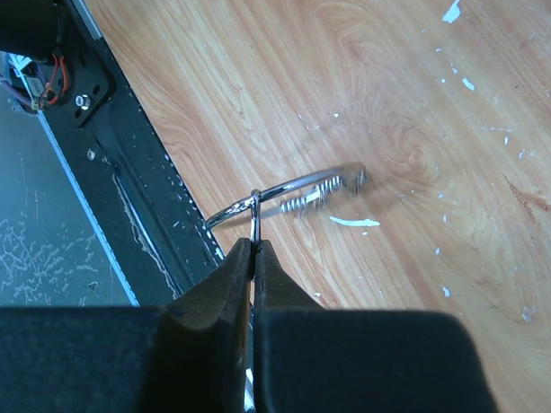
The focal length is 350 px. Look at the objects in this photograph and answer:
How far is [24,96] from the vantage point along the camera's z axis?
0.389 meters

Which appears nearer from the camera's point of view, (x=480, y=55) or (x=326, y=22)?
(x=480, y=55)

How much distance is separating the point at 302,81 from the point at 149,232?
0.195 meters

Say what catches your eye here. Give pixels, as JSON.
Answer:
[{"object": "thin keyring", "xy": [286, 188]}]

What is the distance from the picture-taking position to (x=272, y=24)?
0.809ft

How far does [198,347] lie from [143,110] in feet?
1.010

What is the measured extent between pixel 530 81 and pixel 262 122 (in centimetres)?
16.5

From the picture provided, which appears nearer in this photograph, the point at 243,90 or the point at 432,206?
the point at 432,206

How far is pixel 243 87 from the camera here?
0.868 ft

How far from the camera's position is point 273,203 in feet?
0.875

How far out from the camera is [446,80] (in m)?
0.204

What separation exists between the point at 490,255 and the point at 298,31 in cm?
18.9

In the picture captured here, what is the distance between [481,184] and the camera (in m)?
0.204

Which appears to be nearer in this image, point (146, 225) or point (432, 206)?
point (432, 206)

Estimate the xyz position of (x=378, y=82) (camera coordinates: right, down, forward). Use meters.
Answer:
(0.066, -0.079, 0.221)

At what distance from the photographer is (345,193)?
0.790 ft

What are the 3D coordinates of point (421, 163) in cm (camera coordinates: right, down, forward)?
(9.0, -2.6, 21.7)

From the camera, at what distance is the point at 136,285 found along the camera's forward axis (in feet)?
1.122
